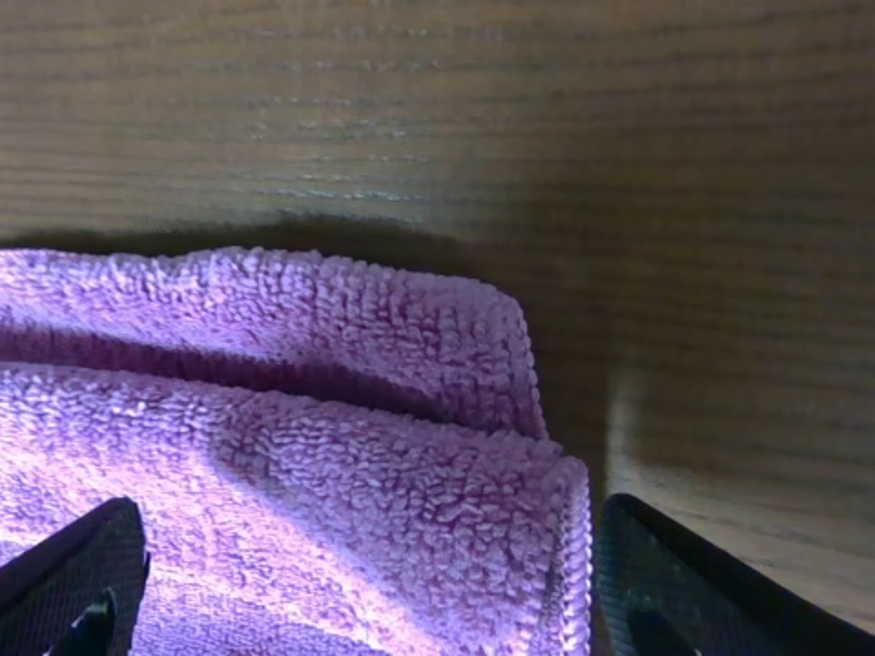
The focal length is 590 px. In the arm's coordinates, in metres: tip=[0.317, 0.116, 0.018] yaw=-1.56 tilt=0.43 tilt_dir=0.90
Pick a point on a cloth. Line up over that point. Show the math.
Cloth: at (285, 392)
Where the gripper would land: (364, 538)
Error right in the picture ≈ -0.026 m
Error up in the picture ≈ 0.016 m
Picture right, in the arm's axes = (cos(yaw), sin(yaw)) = (cos(-1.56), sin(-1.56)) = (0.011, -1.000)
Picture up, in the arm's axes = (-sin(yaw), cos(yaw)) = (1.000, 0.011)
Move = error right × picture right + error up × picture up = -0.026 × (0.011, -1.000) + 0.016 × (1.000, 0.011) = (0.016, 0.026) m
Goal = tip + move = (0.317, 0.116) + (0.016, 0.026) = (0.333, 0.142) m
Length of the move = √(0.016² + 0.026²) = 0.031 m
Lined up before moving (within 0.02 m)? 0.031 ≥ 0.02, so no
